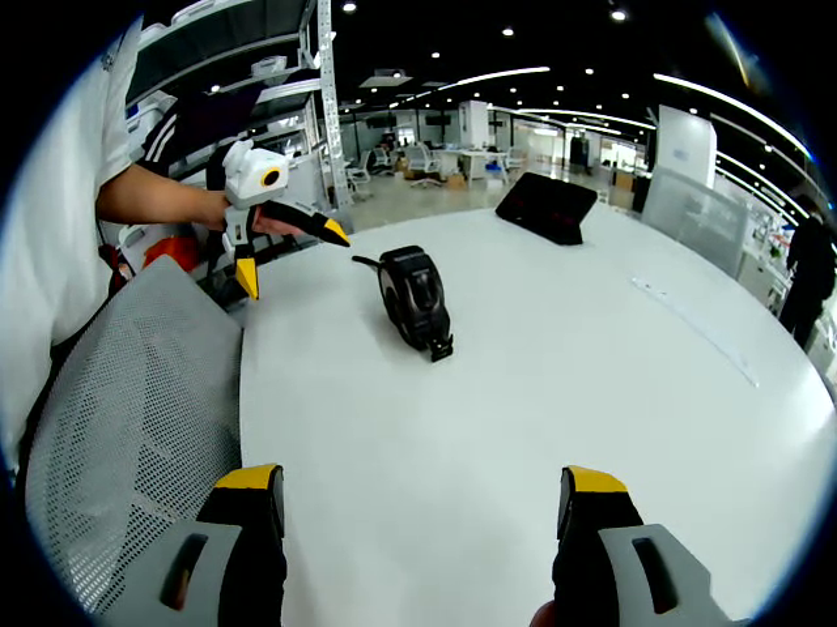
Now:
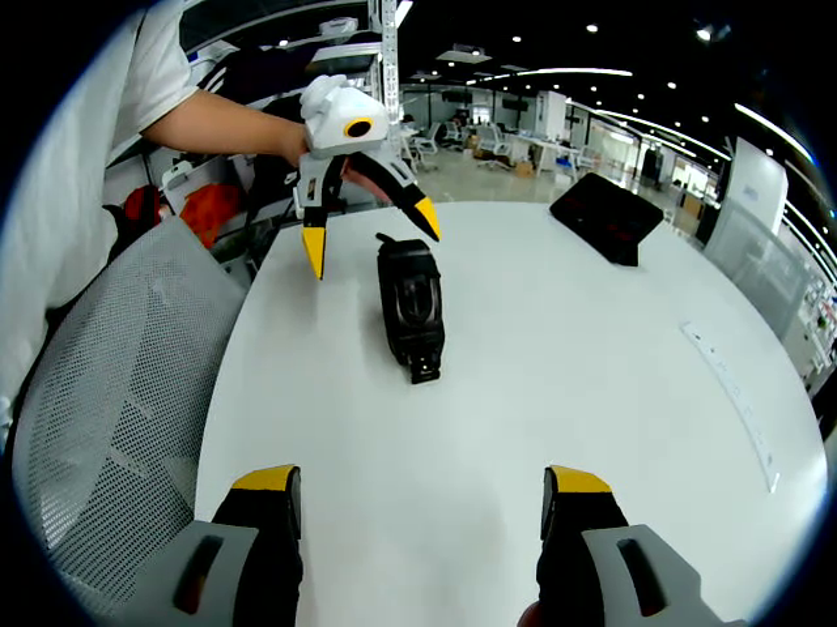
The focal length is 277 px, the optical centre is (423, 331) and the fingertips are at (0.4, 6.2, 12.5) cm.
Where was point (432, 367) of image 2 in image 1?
[446, 345]
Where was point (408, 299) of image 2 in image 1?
[421, 288]
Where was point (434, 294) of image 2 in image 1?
[437, 284]
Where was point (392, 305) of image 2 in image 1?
[406, 297]
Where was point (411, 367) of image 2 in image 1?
[429, 347]
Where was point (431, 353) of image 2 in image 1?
[441, 334]
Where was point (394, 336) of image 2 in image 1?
[409, 325]
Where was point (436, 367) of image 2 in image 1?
[449, 344]
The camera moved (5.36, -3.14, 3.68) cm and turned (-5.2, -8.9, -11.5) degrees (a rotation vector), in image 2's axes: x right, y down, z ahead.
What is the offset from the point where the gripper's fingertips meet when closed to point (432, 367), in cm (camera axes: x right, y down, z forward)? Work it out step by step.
Same point in image 1: (446, 345)
Lens distortion: small
Without the rotation = (446, 345) rotated by (5.2, 8.9, 11.5) degrees = (489, 329)
Disparity in x = 489 - 432 = 57 px
Pixels from centre = 489 - 423 = 66 px
Depth = (focal length * move right - pixels from centre * move ahead) / disparity = (277 * 5.36 - 66 * 3.68) / 57 = (1484.72 - 242.88) / 57 = 1241.84 / 57 = 21.8 cm
Right of the camera = (x - centre x) * depth / focal length = (432 - 423) * 21.8 / 277 = 0.7 cm
Down from the camera = (y - centre y) * depth / focal length = (367 - 331) * 21.8 / 277 = 2.8 cm
From the fingertips = (right, down, depth) - fingertips = (0.7, 2.8, 21.8) - (0.4, 6.2, 12.5) = (0.3, -3.4, 9.3) cm
Is that point where the fingertips would close? no
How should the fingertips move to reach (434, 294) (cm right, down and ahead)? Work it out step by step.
Same point in image 1: (437, 284)
Lens distortion: small
Without the rotation = (437, 284) rotated by (5.2, 8.9, 11.5) degrees = (493, 265)
Disparity in x = 493 - 434 = 59 px
Pixels from centre = 493 - 423 = 70 px
Depth = (focal length * move right - pixels from centre * move ahead) / disparity = (277 * 5.36 - 70 * 3.68) / 59 = (1484.72 - 257.6) / 59 = 1227.12 / 59 = 20.8 cm
Right of the camera = (x - centre x) * depth / focal length = (434 - 423) * 20.8 / 277 = 0.8 cm
Down from the camera = (y - centre y) * depth / focal length = (294 - 331) * 20.8 / 277 = -2.8 cm
From the fingertips = (right, down, depth) - fingertips = (0.8, -2.8, 20.8) - (0.4, 6.2, 12.5) = (0.4, -9.0, 8.3) cm
Is that point where the fingertips would close? no
